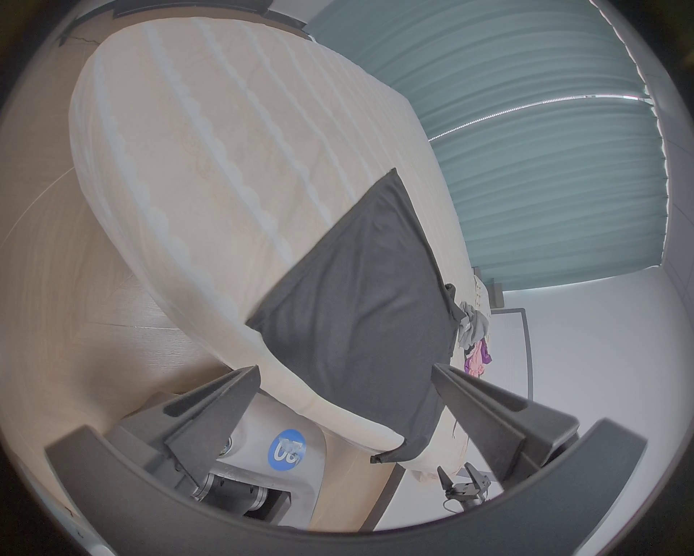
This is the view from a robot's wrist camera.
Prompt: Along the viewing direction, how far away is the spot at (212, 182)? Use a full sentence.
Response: The spot at (212, 182) appears at a camera distance of 12.7 cm.

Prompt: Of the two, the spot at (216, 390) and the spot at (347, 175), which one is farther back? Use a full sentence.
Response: Of the spot at (216, 390) and the spot at (347, 175), the one sitting further away is the spot at (347, 175).

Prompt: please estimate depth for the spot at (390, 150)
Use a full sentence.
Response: Relative to the camera, the spot at (390, 150) sits at a depth of 42.5 cm.

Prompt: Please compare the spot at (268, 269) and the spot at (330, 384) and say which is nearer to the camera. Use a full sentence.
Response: Of the spot at (268, 269) and the spot at (330, 384), the camera is closer to the spot at (268, 269).

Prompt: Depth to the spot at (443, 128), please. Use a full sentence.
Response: The spot at (443, 128) is at a depth of 113.0 cm.

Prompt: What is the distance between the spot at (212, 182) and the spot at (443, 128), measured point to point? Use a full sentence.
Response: The estimated distance from the spot at (443, 128) to the spot at (212, 182) is 172.4 cm.

